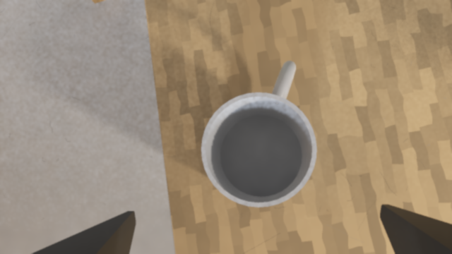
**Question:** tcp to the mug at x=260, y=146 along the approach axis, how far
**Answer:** 17.7 cm

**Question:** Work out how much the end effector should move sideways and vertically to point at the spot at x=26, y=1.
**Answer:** left by 22.0 cm / up by 6.8 cm

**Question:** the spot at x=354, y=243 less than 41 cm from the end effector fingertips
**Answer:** yes

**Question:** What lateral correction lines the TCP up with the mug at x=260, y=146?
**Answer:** right by 1.8 cm

